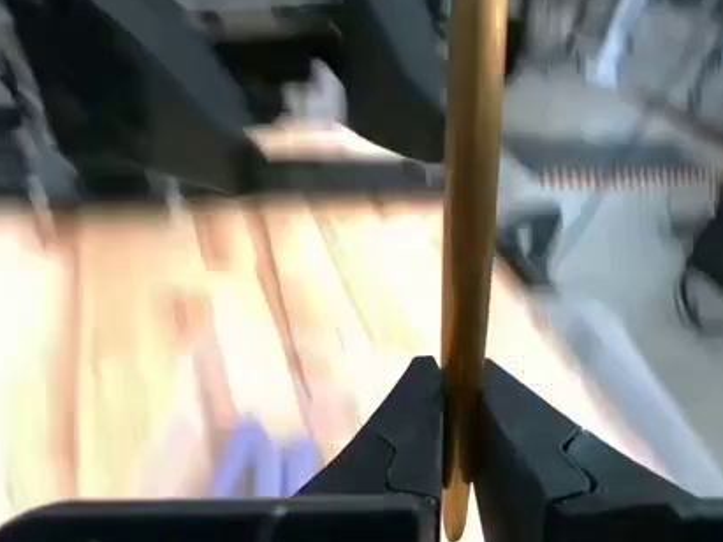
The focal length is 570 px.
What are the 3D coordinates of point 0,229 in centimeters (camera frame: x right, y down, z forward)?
(-29.3, -3.4, 48.9)

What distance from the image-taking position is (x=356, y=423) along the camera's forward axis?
395 millimetres

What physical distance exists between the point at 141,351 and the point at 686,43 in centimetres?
526.8

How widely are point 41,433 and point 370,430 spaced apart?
0.344m

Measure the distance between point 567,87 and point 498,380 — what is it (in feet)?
14.108

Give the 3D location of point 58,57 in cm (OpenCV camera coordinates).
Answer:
(-6.7, -4.7, 13.2)

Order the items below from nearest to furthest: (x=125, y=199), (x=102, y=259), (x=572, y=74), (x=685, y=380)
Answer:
1. (x=102, y=259)
2. (x=125, y=199)
3. (x=685, y=380)
4. (x=572, y=74)

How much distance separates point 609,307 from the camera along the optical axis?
77.12 inches

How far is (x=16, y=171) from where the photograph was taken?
1.713 feet

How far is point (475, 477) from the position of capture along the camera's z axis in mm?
95

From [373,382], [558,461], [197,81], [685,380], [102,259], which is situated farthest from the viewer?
[685,380]

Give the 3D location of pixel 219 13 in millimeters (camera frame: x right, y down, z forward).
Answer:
(-37, -68, 155)

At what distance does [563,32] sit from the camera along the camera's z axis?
4.436 metres

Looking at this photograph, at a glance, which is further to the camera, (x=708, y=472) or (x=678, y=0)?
(x=678, y=0)

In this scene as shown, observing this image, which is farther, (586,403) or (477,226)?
(586,403)

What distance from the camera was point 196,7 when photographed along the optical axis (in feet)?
0.502

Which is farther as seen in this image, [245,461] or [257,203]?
[257,203]

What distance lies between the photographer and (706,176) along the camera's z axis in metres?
3.151

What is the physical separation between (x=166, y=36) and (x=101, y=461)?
0.993ft

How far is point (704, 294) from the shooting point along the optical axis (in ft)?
7.007

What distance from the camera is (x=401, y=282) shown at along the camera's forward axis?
0.532 meters

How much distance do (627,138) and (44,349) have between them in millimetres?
3608

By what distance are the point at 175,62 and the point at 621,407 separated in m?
0.405
